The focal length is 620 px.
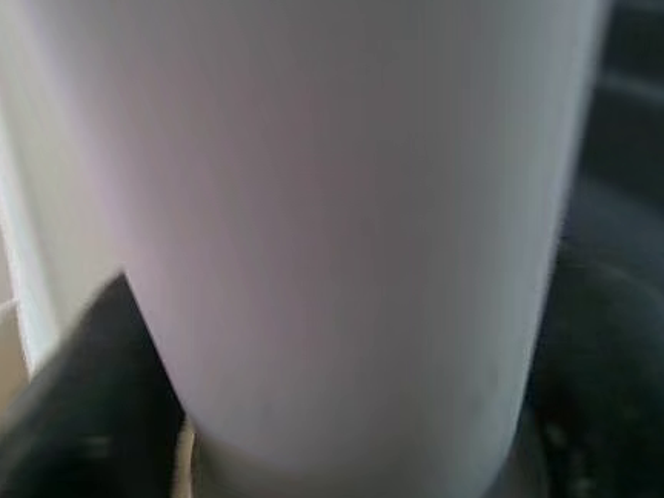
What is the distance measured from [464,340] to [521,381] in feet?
0.036

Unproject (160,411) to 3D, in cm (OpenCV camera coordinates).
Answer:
(-1.7, 1.6, 6.1)

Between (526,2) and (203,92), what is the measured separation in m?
0.027

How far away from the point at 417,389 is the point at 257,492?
21mm

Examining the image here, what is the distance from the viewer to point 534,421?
6.4cm

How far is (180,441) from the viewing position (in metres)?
0.064

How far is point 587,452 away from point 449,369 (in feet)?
0.059

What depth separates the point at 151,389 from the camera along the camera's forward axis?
0.061m

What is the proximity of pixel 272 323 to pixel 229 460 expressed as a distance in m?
0.018

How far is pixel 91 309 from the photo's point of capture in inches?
2.66

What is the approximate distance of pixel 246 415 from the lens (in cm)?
5.7

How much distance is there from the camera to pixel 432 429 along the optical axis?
0.183ft

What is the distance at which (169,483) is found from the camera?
0.063m

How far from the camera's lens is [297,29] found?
47 millimetres

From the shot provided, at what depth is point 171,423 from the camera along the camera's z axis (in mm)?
63

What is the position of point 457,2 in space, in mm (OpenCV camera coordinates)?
(10, -19, 46)

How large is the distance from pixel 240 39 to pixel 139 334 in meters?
0.032

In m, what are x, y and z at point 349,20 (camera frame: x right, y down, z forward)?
(0.001, -0.017, 0.046)
